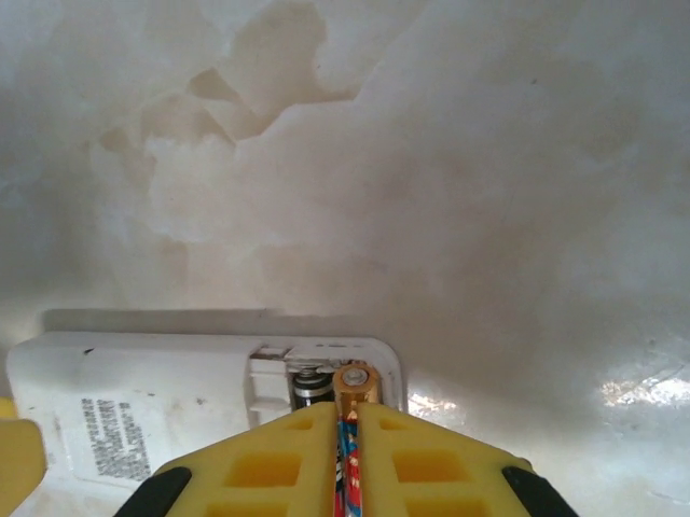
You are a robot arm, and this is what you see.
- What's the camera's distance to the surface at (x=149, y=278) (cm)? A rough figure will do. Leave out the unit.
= 13
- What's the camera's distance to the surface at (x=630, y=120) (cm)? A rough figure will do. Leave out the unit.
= 8
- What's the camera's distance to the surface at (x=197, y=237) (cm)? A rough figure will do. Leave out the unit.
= 12
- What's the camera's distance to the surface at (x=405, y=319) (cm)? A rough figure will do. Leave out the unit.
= 11
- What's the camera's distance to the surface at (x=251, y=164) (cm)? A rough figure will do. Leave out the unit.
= 11
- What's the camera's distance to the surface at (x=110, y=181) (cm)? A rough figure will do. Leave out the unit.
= 13
